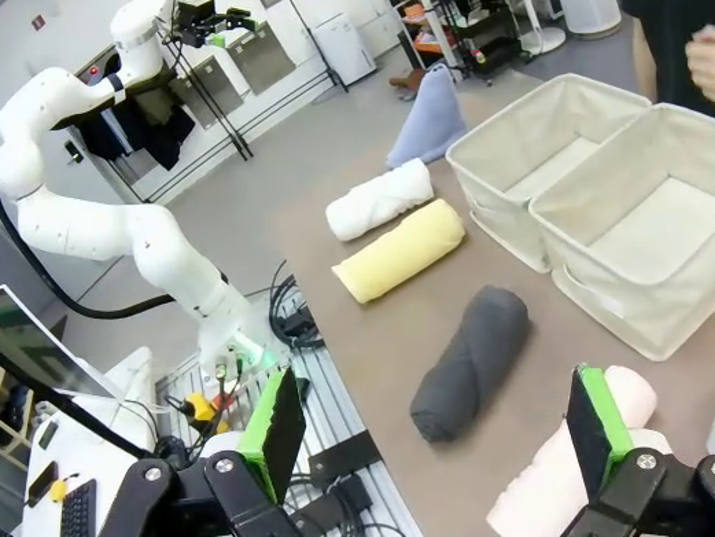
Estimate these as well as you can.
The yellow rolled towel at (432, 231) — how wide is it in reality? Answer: Approximately 8.2 centimetres
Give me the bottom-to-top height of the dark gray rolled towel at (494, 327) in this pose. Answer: Approximately 7.8 centimetres
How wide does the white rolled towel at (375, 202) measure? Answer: Approximately 7.9 centimetres
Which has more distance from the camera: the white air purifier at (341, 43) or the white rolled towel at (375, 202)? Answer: The white air purifier
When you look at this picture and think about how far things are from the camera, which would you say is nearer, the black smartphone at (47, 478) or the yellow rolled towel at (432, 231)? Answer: The yellow rolled towel
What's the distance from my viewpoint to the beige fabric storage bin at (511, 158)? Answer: Approximately 86.1 centimetres
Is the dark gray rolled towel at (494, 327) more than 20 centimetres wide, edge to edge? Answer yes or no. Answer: No
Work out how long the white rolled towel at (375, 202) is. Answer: Approximately 20.8 centimetres
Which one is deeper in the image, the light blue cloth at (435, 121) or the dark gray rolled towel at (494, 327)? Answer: The light blue cloth
